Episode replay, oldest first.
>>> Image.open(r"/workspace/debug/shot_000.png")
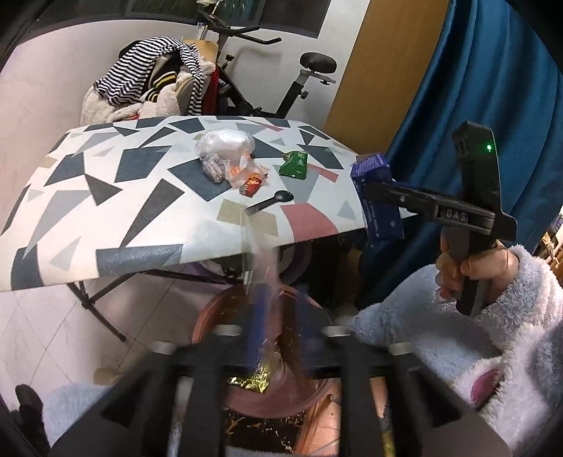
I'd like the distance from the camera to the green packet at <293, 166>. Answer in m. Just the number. 0.419
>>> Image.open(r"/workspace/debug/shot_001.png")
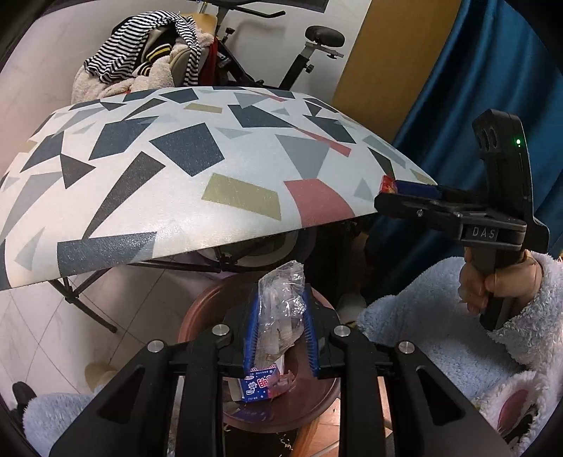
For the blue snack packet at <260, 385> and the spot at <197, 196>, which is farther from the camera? blue snack packet at <260, 385>
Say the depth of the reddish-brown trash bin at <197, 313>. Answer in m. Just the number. 0.288
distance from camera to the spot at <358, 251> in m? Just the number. 0.946
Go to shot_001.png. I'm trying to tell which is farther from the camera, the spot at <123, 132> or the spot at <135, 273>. spot at <135, 273>
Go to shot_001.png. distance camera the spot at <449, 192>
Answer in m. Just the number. 0.177
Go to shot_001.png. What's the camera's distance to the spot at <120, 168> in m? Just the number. 0.217
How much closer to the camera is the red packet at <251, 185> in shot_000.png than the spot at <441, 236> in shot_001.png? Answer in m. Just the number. 0.097
